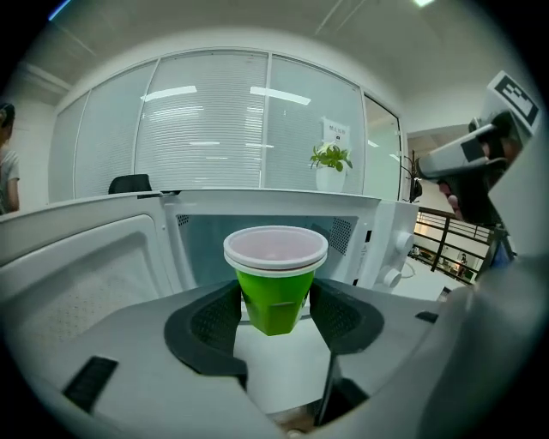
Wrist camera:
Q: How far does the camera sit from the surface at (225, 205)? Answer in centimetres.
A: 16.4
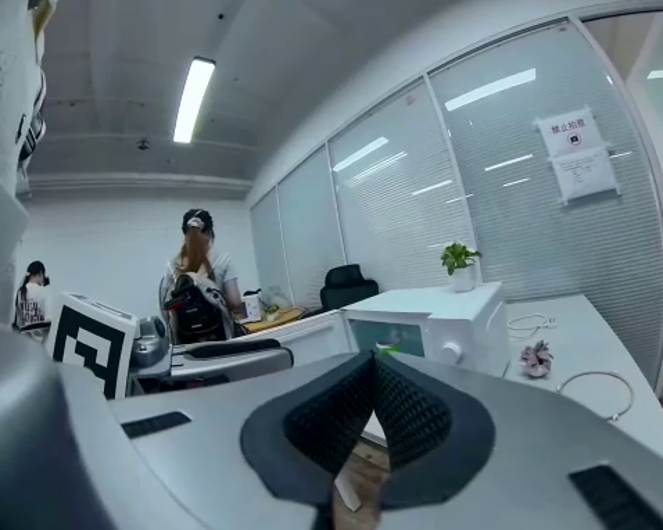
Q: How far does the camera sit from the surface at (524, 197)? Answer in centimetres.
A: 81.6
